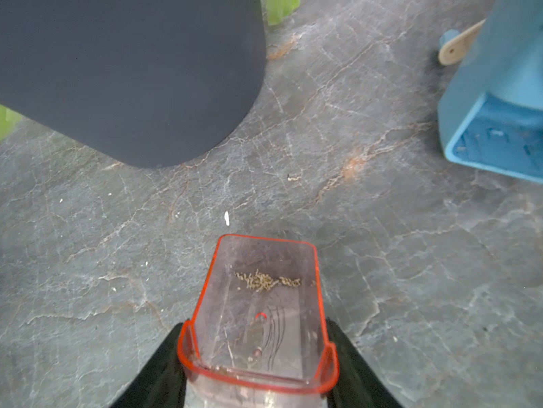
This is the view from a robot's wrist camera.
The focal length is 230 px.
I need to know which is nearer the camera, the point at column 86, row 86 or the point at column 22, row 302. Reply in plain English. Pretty sure it's the point at column 86, row 86.
Which is farther out, the point at column 64, row 352 or the point at column 119, row 17? Reply in plain English. I think the point at column 64, row 352.
What depth would a depth sensor at the camera report for the point at column 415, row 97 (m)? Reply in plain English. It's 0.148 meters away.
I'd like to know the distance between the point at column 191, row 249 and the point at column 119, row 17. Use m. Reply in plain English. It comes to 0.114 meters.
I want to know how far the point at column 158, row 219 is from the camera. Use m. Reply in plain English. The point at column 158, row 219 sits about 0.155 meters away.
